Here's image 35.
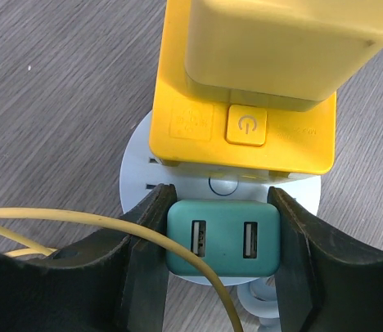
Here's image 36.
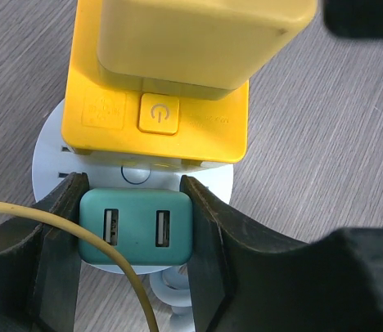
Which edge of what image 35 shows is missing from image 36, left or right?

left

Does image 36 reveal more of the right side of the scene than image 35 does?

yes

